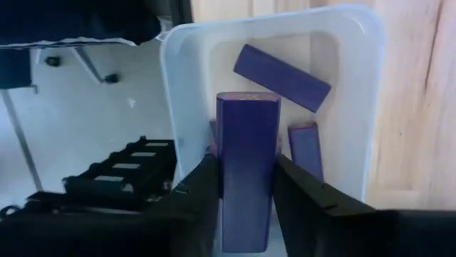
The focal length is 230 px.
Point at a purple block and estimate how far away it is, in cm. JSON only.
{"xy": [258, 66], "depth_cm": 18.8}
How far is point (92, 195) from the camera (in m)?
0.316
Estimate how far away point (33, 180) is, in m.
1.668
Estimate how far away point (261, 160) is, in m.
0.095
